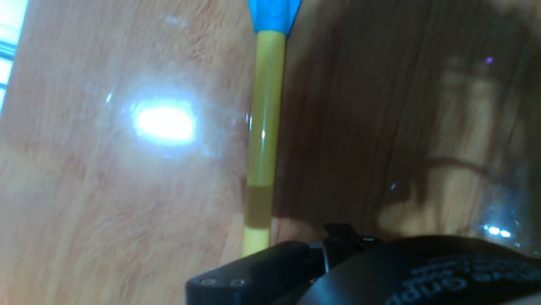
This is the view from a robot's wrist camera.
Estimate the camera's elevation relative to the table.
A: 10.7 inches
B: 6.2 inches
A
